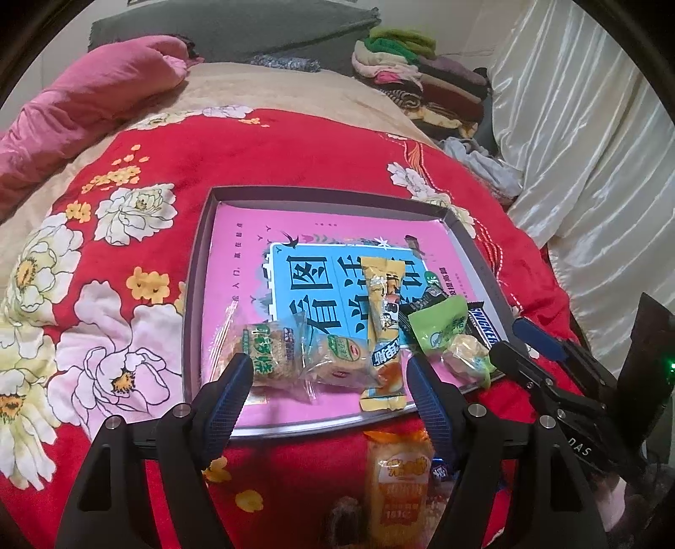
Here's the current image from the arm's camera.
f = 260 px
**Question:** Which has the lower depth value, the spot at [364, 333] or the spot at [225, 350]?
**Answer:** spot at [225, 350]

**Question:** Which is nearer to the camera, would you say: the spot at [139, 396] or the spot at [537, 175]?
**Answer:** spot at [139, 396]

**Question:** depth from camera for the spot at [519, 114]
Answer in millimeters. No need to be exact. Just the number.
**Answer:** 1081

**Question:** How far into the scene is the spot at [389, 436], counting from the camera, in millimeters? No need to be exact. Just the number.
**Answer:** 149

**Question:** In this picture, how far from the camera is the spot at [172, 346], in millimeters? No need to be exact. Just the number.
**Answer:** 165

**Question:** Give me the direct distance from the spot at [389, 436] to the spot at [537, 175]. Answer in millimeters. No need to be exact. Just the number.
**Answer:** 1607

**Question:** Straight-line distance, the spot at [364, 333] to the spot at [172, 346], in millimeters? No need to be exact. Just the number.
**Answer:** 154

